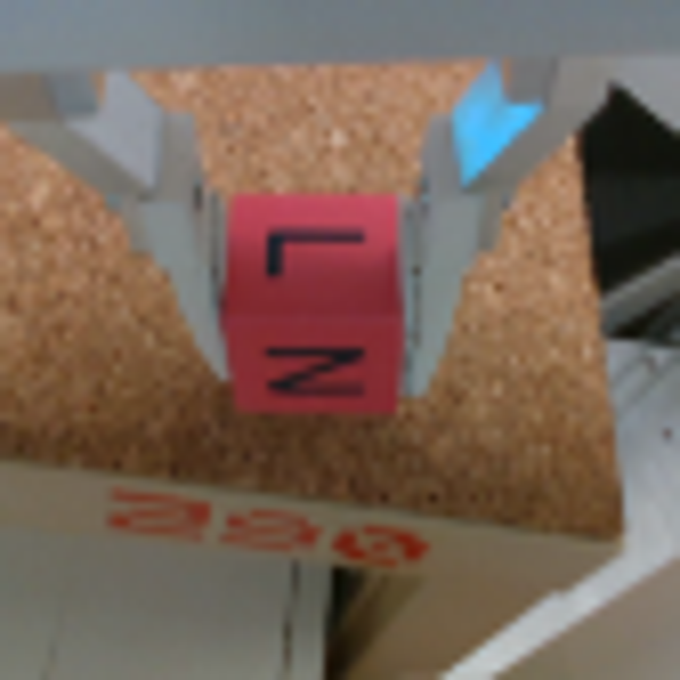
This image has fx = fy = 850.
Question: distance from the spot at pixel [392, 76] to the pink block at pixel [311, 303]? Use meters. Leave out the unit.
Answer: 0.126

Question: Which is nearest the camera out of the spot at pixel [344, 101] and the pink block at pixel [311, 303]?
Answer: pink block at pixel [311, 303]

Question: What's the depth of the spot at pixel [392, 76] in this frame? Use meters. Leave out the unit.
Answer: 0.282

Question: I need to know which is nearer the camera, the spot at pixel [190, 489] or the spot at pixel [586, 149].
Answer: spot at pixel [190, 489]

Question: Which is at a greater distance from the camera, the spot at pixel [376, 68] or the spot at pixel [85, 376]?
Answer: spot at pixel [376, 68]

